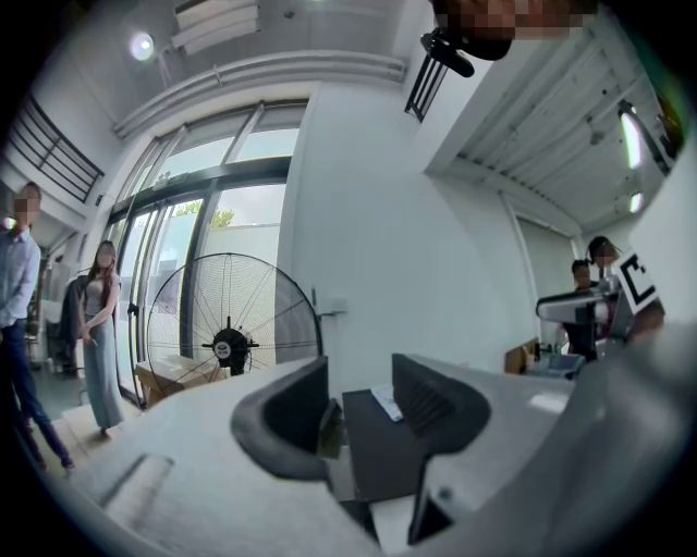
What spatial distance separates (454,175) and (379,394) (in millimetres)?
1849

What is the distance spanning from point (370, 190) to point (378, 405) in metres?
1.245

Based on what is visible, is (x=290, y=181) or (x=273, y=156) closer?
(x=290, y=181)

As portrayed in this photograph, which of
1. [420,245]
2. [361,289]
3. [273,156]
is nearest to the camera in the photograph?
[361,289]

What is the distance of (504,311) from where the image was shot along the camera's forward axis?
3.577ft

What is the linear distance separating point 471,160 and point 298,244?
6.141 feet

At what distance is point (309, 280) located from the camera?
93.2cm

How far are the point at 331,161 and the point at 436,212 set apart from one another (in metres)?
0.914

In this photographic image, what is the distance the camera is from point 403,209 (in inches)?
44.20

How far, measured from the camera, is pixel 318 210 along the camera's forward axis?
1.029m

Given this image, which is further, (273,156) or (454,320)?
(273,156)

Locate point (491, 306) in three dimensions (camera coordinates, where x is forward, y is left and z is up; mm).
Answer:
(1077, -1097, -244)

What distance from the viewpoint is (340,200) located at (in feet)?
3.493

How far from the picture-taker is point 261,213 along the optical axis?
1303 millimetres

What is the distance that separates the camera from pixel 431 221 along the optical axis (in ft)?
3.740

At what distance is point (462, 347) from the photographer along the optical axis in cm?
97.4

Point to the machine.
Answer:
(376, 447)

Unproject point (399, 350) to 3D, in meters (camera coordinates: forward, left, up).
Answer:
(0.919, -0.270, -0.453)
